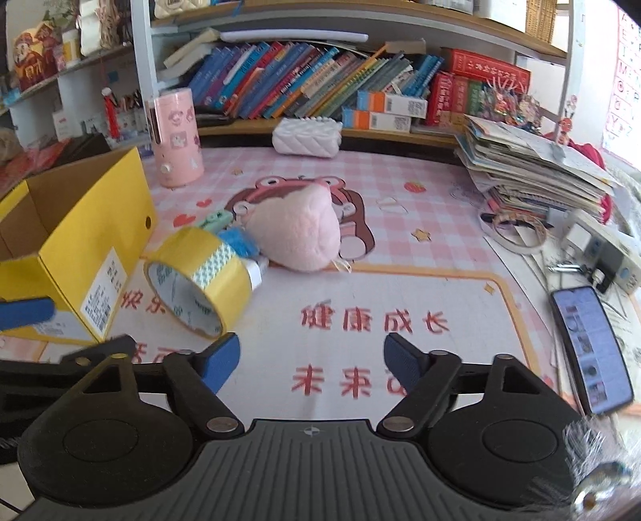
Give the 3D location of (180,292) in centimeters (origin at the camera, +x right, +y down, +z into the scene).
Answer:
(-11.9, 2.4, 25.8)

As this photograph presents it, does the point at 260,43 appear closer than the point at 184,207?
No

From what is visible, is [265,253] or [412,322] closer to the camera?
[412,322]

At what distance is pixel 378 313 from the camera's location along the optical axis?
0.273m

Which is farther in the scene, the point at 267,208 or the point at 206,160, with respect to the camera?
the point at 206,160

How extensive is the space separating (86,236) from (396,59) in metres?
0.648

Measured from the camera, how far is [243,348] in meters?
0.245

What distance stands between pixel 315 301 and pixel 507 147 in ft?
1.217

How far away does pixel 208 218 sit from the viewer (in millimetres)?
361

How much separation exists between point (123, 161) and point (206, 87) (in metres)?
0.442

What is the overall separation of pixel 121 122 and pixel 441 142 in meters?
0.921

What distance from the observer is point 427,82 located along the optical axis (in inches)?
20.87

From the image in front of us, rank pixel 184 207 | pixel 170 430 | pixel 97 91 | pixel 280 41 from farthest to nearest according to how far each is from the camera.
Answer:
pixel 97 91
pixel 280 41
pixel 184 207
pixel 170 430

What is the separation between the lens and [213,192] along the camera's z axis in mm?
451

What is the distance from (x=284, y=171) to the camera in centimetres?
50.3

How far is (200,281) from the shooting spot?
0.641 feet

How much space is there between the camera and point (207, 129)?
2.013 ft

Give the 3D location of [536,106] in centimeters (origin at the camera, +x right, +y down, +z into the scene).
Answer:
(52.7, -37.4, 46.9)

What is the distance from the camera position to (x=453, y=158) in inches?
22.27

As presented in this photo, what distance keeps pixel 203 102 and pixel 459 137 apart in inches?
23.07

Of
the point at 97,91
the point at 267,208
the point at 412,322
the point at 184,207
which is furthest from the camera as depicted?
the point at 97,91

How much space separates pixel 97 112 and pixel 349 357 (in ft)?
3.645

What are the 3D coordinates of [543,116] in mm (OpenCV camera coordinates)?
(554, -356, 480)
